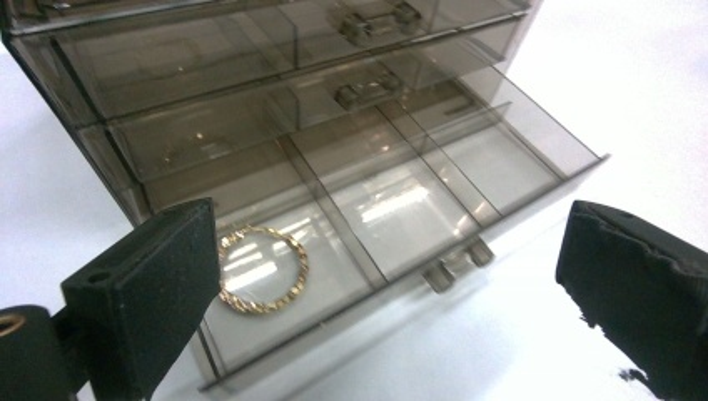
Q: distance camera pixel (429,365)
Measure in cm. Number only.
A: 15.6
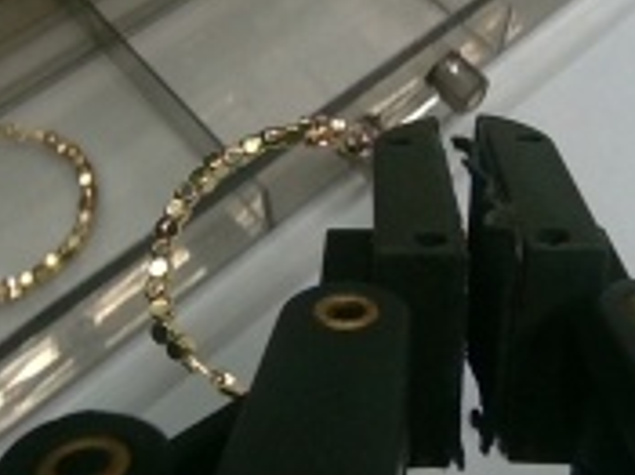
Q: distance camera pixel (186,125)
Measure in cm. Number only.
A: 18.4
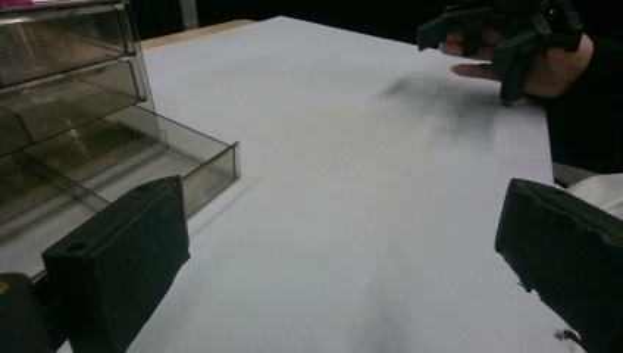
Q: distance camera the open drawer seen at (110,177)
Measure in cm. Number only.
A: 22.1
